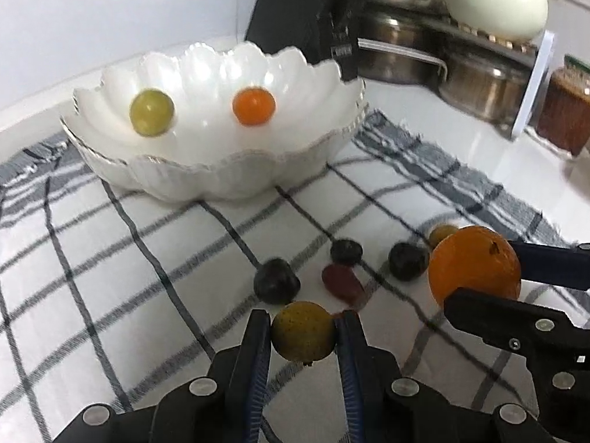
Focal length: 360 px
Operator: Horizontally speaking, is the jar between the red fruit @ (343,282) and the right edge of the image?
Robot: yes
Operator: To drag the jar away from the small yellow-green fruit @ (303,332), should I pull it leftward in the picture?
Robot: no
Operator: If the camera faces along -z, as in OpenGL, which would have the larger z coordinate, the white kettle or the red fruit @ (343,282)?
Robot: the red fruit
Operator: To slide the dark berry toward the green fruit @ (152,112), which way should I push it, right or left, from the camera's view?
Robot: left
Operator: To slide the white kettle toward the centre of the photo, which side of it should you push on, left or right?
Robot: right
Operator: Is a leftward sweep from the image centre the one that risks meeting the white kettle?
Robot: no
